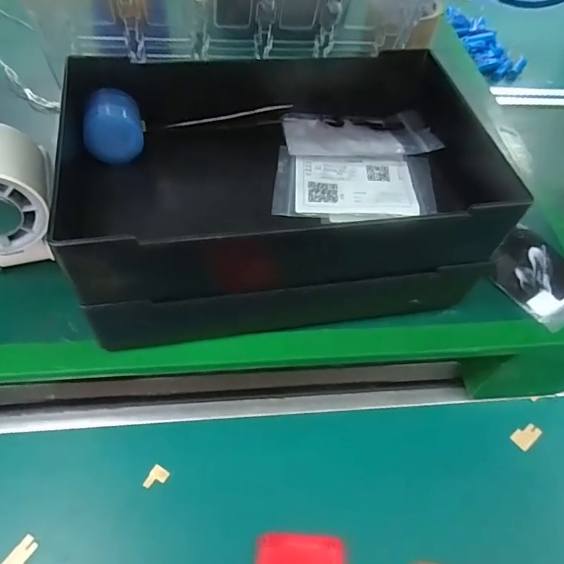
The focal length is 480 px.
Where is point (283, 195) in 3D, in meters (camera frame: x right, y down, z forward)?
(0.001, -0.057, 0.317)

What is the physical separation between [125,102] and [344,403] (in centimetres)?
28.7

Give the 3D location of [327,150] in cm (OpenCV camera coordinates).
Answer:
(3.2, -9.2, 33.4)

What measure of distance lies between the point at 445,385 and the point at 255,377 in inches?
6.80

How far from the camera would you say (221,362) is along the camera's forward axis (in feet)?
1.13

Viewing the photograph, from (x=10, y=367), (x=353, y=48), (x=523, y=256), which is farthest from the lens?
(x=523, y=256)

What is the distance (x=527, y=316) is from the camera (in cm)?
35.4

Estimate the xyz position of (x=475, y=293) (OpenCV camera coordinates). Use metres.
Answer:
(0.147, 0.009, 0.362)

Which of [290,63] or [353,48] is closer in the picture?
[353,48]

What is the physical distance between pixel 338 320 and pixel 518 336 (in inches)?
5.08

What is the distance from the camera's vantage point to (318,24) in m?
0.33

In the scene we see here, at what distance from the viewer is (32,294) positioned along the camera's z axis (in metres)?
0.33

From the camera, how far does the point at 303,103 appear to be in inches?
15.05

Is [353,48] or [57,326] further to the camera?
[353,48]

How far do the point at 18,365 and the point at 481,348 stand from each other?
0.31 metres

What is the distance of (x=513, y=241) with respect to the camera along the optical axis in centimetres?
39.4

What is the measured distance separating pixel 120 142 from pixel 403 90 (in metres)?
0.23

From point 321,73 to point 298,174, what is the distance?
0.407ft

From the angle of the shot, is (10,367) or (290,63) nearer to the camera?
(10,367)

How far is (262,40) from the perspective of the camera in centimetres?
33.4

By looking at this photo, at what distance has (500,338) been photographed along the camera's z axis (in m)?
0.34

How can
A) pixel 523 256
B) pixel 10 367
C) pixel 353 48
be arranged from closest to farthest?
pixel 10 367 < pixel 353 48 < pixel 523 256

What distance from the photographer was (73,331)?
31.3 cm
